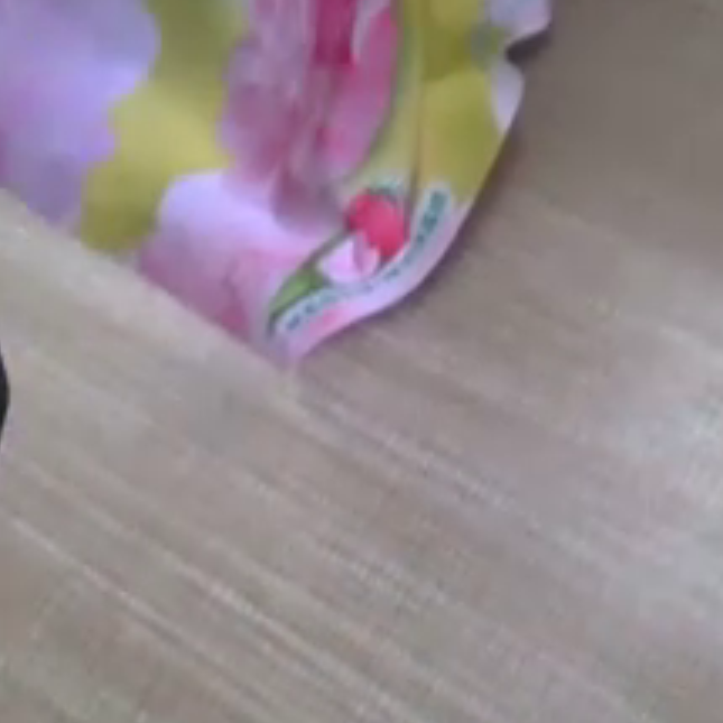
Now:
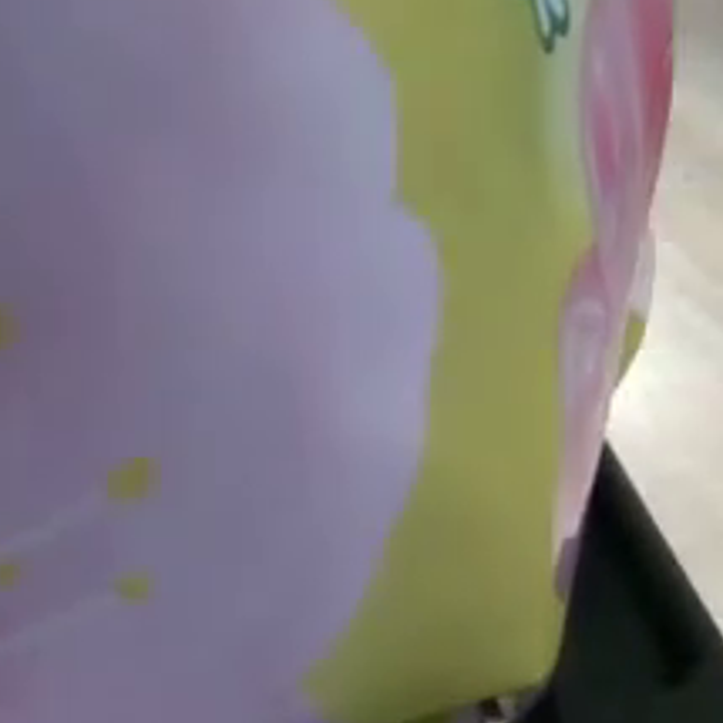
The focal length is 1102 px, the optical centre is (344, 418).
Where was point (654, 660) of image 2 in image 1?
on the gripper
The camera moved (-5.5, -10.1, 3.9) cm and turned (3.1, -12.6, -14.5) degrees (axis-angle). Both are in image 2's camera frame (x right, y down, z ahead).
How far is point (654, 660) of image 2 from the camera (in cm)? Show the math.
Match in image 1: it moves with the camera, so can't triangulate
Estimated depth ≈ 8.4 cm
